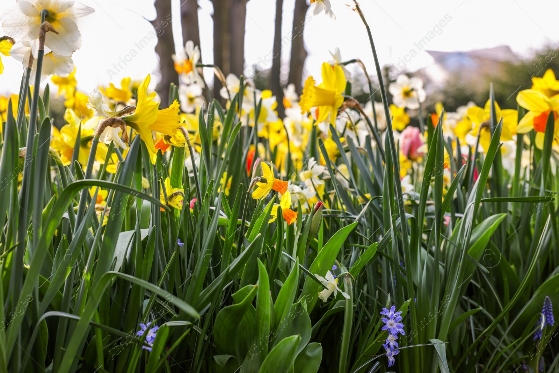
The camera is separated from the green leaf seen at column 324, row 264 by 478mm.
The object referred to as the flower bud seen at column 316, row 220 is roughly 45mm long.
A string stretched from the flower bud seen at column 316, row 220 to the green leaf seen at column 324, row 264 would measure 51mm.
Judging from the image, the blue flower seen at column 546, row 318 is about 55mm long.
